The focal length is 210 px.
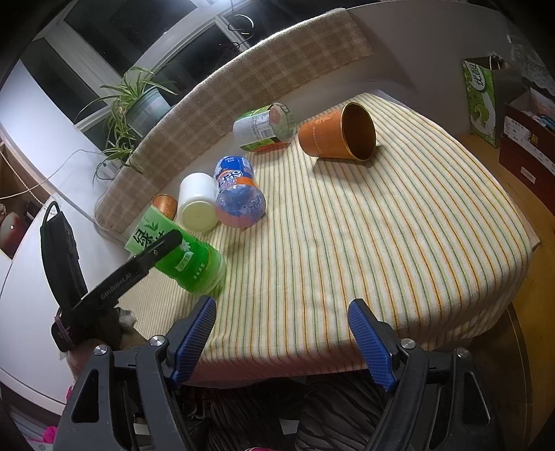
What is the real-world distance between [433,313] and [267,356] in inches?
5.69

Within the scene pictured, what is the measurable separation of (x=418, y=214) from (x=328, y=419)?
30.6 cm

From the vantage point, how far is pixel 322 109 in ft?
1.325

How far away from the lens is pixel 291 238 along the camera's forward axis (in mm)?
234

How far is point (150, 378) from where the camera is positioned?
0.050m

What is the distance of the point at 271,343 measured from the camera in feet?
0.582

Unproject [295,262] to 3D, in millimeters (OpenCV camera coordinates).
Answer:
(17, 22, 214)

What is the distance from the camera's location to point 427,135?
19.4cm

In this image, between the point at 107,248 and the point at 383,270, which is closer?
the point at 383,270

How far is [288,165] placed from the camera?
1.065 ft

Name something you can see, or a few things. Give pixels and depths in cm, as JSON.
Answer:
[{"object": "small orange cup", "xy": [165, 205], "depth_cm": 46.5}]

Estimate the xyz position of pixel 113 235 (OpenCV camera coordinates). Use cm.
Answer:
(-60.4, -2.1, 61.1)

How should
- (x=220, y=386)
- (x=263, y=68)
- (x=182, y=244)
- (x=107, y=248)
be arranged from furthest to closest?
1. (x=107, y=248)
2. (x=263, y=68)
3. (x=220, y=386)
4. (x=182, y=244)

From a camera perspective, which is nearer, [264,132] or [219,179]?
[219,179]

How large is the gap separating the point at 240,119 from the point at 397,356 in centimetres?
41.5

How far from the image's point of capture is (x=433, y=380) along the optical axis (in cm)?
5.4

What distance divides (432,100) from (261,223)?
1.852 ft

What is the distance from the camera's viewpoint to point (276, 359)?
17.2 centimetres
